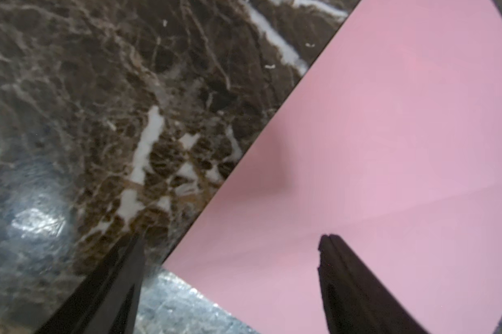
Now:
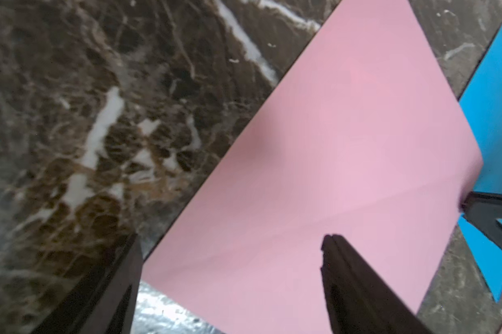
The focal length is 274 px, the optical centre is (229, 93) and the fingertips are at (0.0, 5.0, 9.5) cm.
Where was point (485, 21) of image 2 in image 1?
out of view
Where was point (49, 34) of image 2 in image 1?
[93, 63]
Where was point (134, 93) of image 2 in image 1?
[173, 110]
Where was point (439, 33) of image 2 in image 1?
out of view
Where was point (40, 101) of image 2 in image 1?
[91, 126]
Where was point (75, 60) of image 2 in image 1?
[117, 85]
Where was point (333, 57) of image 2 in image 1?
[369, 43]
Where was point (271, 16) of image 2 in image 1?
[308, 13]
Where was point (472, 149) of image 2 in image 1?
out of view
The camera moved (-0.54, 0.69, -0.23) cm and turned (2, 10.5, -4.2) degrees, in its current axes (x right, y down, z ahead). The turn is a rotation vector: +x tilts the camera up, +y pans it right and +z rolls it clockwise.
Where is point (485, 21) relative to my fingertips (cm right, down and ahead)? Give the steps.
Match in image 1: out of view, so can't triangulate
Estimated depth ≈ 21.1 cm
Right of the camera ≈ 19.7 cm
Down from the camera ≈ -5.2 cm
Offset = (right, down, depth) - fingertips = (19.7, -5.2, 21.1) - (0.0, 5.0, 9.5) = (19.7, -10.2, 11.6) cm
Between the fingers? no
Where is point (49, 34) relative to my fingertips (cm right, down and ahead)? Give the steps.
Match in image 1: (93, 63)
Lens distortion: small, but non-square pixels can throw off triangulation
Estimated depth ≈ 8.4 cm
Right of the camera = (x - centre x) · depth / focal length = (49 - 229) · 8.4 / 274 = -5.5 cm
Down from the camera = (y - centre y) · depth / focal length = (34 - 93) · 8.4 / 274 = -1.8 cm
Offset = (right, down, depth) - fingertips = (-5.5, -1.8, 8.4) - (0.0, 5.0, 9.5) = (-5.5, -6.8, -1.1) cm
Between the fingers? no
